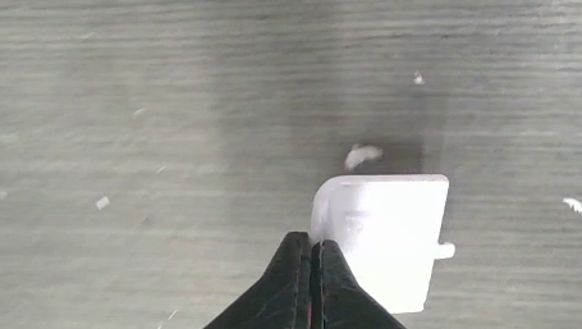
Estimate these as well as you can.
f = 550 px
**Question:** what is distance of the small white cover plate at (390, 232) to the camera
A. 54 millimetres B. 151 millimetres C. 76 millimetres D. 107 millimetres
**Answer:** B

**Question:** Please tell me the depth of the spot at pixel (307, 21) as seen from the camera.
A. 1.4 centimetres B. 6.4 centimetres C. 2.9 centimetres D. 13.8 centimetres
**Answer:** D

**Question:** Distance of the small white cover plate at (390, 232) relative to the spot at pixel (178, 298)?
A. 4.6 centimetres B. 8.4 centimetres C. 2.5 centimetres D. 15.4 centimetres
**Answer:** B

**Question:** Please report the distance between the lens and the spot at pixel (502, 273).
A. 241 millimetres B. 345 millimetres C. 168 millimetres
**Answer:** C

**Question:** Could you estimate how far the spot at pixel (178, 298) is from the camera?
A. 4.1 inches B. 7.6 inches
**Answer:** B

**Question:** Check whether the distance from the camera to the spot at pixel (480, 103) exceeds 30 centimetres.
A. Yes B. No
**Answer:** B

